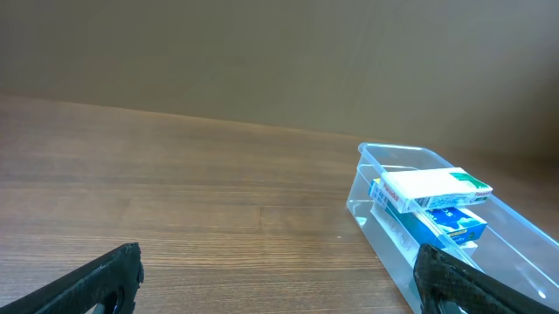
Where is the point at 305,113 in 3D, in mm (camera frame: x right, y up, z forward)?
(54, 96, 620)

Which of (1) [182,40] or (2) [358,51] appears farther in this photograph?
(2) [358,51]

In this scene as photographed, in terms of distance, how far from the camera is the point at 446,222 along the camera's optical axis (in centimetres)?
31.1

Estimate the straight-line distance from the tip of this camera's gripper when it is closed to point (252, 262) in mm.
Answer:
221

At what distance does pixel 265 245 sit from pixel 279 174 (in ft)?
0.510

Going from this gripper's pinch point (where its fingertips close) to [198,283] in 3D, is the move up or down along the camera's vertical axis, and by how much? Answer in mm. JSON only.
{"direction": "down", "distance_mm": 86}

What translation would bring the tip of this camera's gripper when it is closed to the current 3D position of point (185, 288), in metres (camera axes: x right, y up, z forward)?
(-0.086, -0.087, 0.165)

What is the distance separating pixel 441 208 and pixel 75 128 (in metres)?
0.542

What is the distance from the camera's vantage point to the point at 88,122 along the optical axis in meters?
0.478

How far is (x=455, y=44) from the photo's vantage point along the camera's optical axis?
583 mm

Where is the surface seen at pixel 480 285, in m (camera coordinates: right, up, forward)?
(0.047, -0.030, 0.066)

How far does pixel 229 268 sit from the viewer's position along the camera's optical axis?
0.289 m

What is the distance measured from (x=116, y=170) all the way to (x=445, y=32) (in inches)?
25.45

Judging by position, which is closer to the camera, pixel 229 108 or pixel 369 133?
pixel 229 108

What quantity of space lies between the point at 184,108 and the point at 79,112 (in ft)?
0.588

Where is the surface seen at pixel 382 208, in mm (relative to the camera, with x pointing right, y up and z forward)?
(122, -62, 340)

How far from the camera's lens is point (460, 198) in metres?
0.324

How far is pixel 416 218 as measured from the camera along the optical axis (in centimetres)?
28.8

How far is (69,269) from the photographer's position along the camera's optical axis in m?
0.253

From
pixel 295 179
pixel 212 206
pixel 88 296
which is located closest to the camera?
pixel 88 296

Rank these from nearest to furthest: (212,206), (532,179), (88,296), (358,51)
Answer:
(88,296) < (212,206) < (358,51) < (532,179)

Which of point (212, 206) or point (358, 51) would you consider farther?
point (358, 51)

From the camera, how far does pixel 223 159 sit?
46.5 cm

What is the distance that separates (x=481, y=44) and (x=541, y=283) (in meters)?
0.506

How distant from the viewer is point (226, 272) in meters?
0.283

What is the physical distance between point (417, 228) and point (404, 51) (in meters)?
0.427

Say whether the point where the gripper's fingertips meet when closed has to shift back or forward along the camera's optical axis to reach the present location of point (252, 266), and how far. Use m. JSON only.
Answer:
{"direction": "forward", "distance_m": 0.202}
